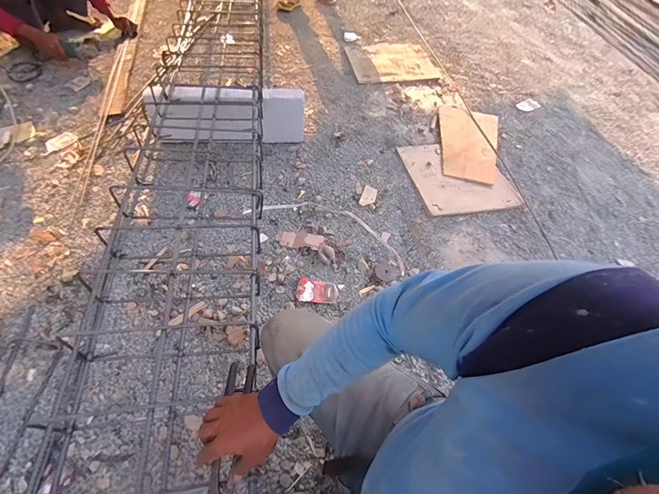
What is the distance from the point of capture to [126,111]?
4.660ft

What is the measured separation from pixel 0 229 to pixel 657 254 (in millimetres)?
2283

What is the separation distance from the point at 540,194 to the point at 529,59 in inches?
47.80

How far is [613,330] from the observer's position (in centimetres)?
17.1

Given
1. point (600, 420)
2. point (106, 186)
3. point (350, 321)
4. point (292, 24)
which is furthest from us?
point (292, 24)

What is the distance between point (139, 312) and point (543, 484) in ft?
3.320

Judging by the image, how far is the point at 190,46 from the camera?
1.557m

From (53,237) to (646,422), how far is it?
1.377 metres

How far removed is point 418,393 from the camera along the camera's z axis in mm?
562

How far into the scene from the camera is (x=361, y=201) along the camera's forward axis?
4.073ft

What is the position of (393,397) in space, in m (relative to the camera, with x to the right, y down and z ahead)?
(0.107, 0.255, 0.554)

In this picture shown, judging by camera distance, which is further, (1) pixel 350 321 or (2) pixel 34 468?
(2) pixel 34 468

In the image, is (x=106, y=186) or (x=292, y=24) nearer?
(x=106, y=186)

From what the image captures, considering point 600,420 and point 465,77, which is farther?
point 465,77

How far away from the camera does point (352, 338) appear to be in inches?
16.19

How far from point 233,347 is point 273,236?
0.397m

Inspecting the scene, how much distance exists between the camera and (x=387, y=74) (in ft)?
5.795

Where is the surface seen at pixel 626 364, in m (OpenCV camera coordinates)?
(0.143, 0.057, 0.164)

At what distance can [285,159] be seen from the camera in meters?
1.336

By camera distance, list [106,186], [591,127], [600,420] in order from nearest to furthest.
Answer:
1. [600,420]
2. [106,186]
3. [591,127]

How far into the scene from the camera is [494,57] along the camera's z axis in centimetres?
203.6

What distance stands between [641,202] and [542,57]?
1188 mm

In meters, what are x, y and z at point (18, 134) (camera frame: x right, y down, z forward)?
(-1.261, -0.454, 1.292)
